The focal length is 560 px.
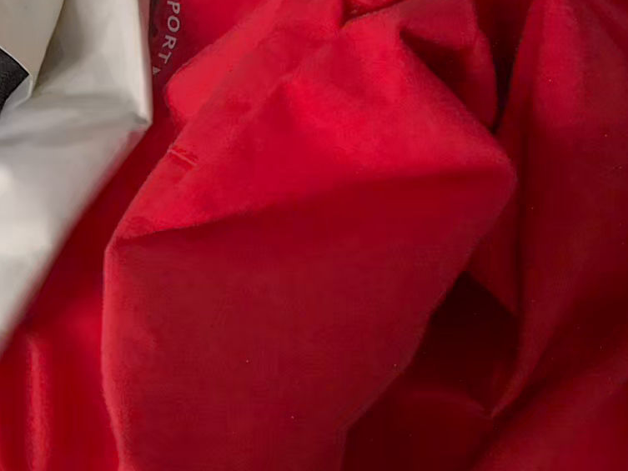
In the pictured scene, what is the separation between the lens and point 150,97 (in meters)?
0.27

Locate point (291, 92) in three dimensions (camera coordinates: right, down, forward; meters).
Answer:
(-0.005, -0.028, 0.116)

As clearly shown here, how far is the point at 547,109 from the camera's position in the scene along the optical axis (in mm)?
138

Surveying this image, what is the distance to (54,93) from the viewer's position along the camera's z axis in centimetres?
27.2

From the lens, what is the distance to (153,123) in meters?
0.27

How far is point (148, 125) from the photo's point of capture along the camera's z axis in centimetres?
26.5

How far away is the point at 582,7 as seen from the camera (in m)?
0.13

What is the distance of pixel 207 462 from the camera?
0.08 metres

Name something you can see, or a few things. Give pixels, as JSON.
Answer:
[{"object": "red jacket", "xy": [351, 193]}]

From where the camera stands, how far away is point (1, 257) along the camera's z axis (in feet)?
0.80

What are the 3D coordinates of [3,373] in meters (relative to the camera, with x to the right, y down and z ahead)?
(-0.146, 0.061, 0.249)
